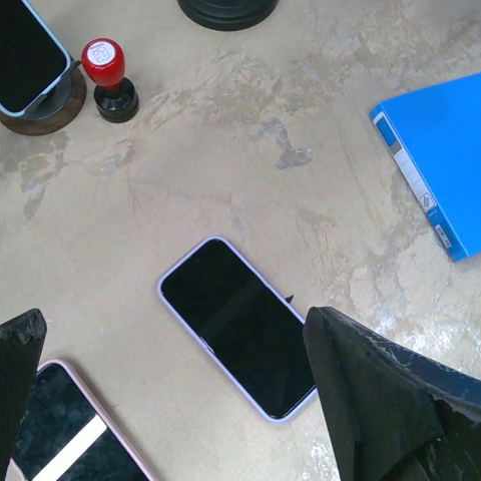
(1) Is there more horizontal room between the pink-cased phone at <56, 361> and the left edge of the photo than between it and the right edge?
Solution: no
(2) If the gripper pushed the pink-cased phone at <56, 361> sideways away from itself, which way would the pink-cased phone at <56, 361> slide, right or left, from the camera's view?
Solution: left
